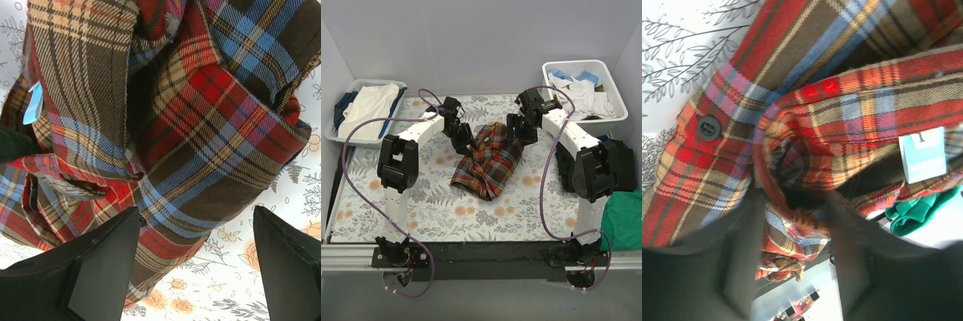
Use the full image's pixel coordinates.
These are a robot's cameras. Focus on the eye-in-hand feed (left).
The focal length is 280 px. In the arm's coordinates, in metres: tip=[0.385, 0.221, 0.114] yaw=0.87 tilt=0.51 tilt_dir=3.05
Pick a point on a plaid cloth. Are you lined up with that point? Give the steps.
Plaid cloth: pixel (184, 144)
Going straight down, the gripper lands at: (207, 193)
Gap right in the image: about -0.012 m
Gap up in the image: about 0.030 m
Image right, in the arm's axes = (cos(yaw), sin(yaw)) = (cos(0.87), sin(0.87)) = (0.645, 0.764)
Image up, in the arm's axes = (-sin(yaw), cos(yaw)) = (-0.764, 0.645)
Move = gap right * image right + gap up * image up = -0.012 * (0.645, 0.764) + 0.030 * (-0.764, 0.645) = (-0.031, 0.010) m
New position = tip + move = (0.385, 0.221) + (-0.031, 0.010) = (0.354, 0.231) m
Distance to move = sqrt((-0.031)^2 + 0.010^2) = 0.033 m
Lined up (within 0.02 m)? 0.033 >= 0.02, so no
